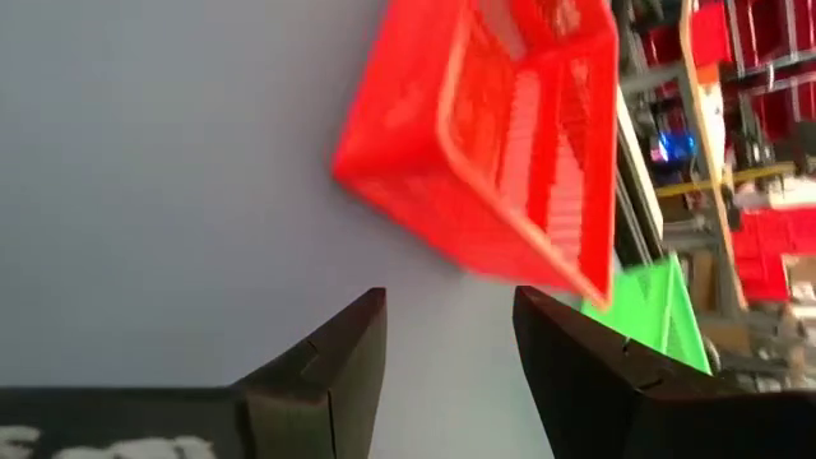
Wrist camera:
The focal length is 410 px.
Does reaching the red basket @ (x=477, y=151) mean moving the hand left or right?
right
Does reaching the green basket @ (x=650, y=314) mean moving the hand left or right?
right
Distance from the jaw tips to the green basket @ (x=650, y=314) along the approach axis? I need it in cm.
12.2 cm
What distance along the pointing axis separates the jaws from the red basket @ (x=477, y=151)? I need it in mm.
109 mm
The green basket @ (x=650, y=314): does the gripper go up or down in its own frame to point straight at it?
down
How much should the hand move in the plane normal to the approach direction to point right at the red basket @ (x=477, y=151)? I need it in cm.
right by 2.3 cm, up by 2.1 cm
